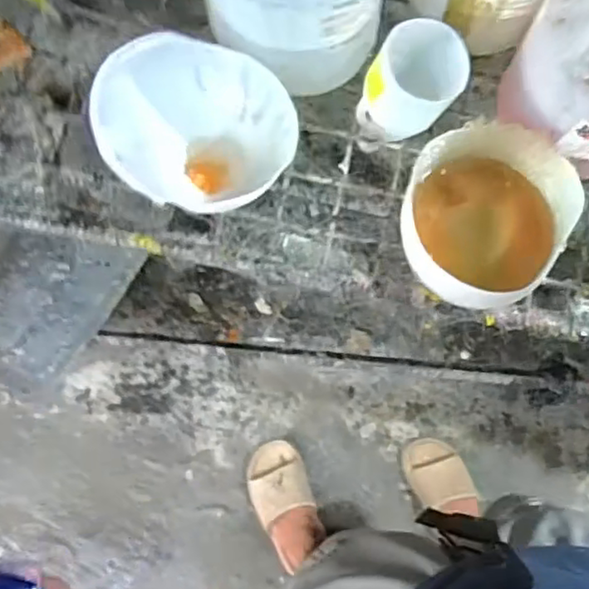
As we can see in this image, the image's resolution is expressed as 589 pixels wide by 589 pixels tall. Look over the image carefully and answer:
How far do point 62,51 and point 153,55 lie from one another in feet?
0.47

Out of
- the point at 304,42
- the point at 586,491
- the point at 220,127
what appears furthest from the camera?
the point at 586,491

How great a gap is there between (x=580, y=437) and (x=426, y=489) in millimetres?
397

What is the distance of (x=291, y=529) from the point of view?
51.11 inches

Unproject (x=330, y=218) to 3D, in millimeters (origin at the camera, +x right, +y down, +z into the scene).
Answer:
(46, -77, 697)

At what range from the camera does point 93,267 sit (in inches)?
49.04

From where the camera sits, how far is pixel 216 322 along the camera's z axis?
4.843 feet

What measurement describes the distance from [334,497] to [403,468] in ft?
0.55

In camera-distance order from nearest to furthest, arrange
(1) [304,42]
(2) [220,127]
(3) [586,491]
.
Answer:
(1) [304,42], (2) [220,127], (3) [586,491]

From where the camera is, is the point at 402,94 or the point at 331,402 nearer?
the point at 402,94

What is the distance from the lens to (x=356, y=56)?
673mm

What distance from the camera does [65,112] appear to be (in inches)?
28.28

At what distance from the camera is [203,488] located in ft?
4.54

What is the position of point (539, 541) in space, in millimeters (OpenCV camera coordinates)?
(238, 240, 554)

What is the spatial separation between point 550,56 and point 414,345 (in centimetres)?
94.7

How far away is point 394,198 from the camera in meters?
0.69

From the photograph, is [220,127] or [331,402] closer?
[220,127]

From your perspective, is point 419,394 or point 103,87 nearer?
point 103,87

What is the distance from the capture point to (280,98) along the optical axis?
24.91 inches

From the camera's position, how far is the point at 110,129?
60.7cm

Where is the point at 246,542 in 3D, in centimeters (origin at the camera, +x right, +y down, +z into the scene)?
(-9.5, 54.9, 135.6)

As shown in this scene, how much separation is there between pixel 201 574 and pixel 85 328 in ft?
1.89

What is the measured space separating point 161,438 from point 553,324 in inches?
39.27
